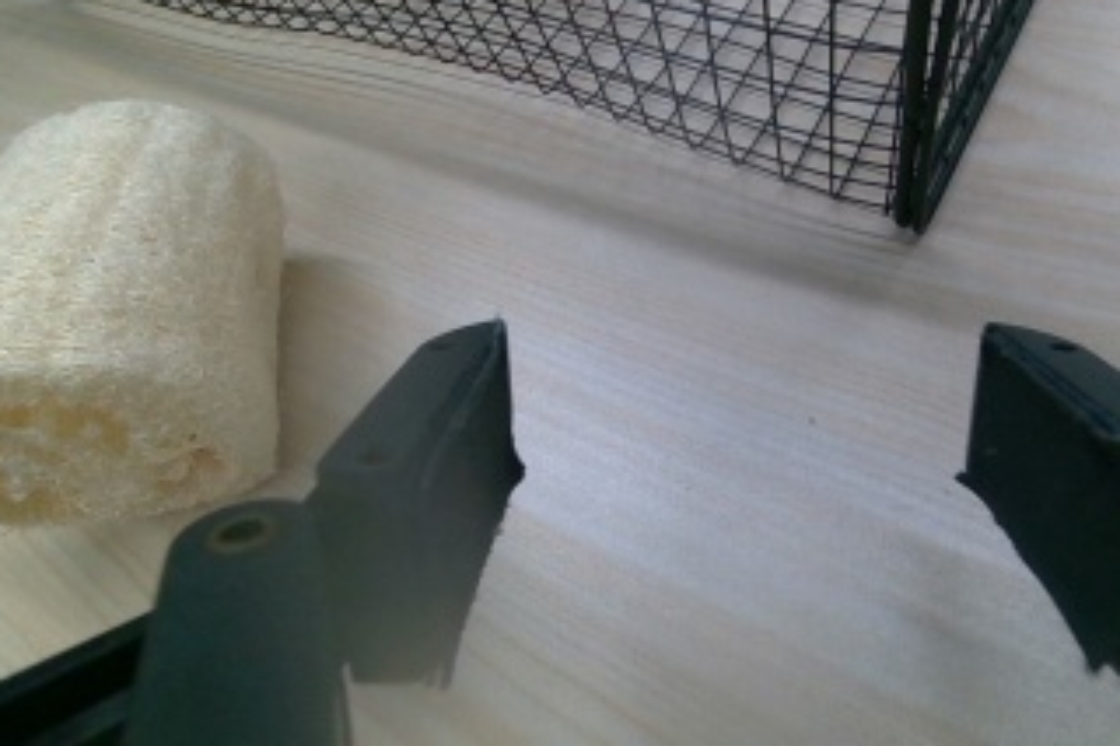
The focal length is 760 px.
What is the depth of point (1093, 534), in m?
0.077
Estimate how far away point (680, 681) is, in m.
0.133
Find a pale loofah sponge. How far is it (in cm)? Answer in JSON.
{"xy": [110, 243], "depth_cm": 14.3}
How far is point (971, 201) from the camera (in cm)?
17.4
